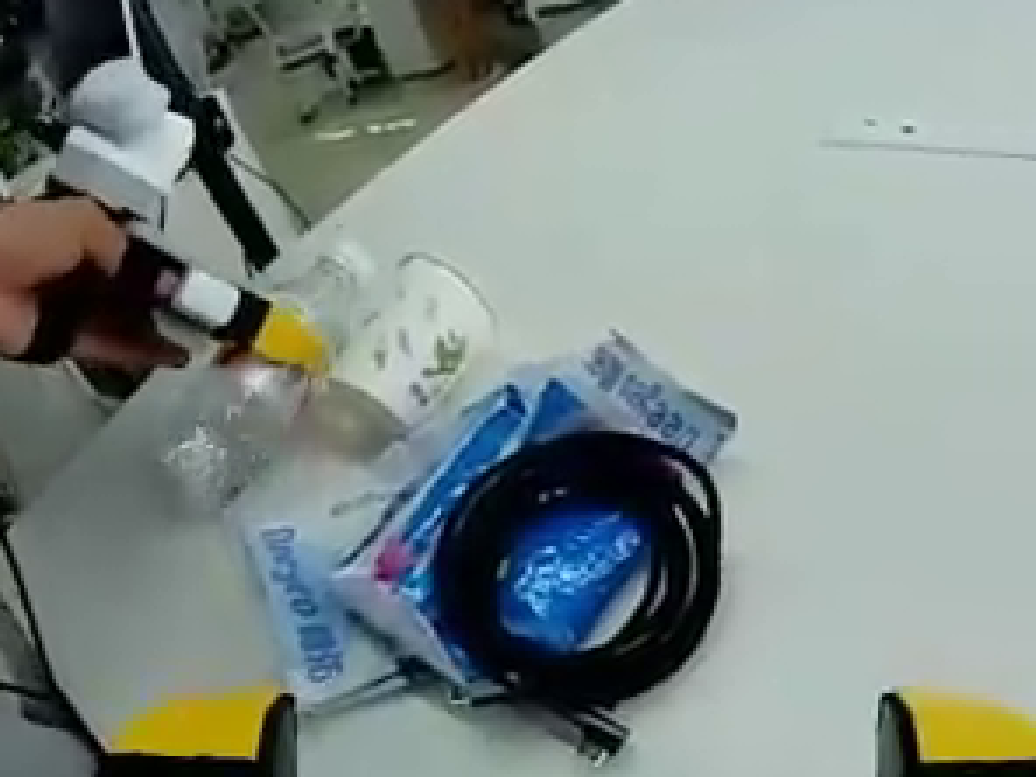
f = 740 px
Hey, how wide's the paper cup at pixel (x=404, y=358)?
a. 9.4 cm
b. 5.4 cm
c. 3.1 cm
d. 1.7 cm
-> b
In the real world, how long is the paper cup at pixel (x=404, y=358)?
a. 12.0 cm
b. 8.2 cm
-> b
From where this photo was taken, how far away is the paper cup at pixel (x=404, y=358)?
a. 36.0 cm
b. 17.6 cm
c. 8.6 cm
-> a
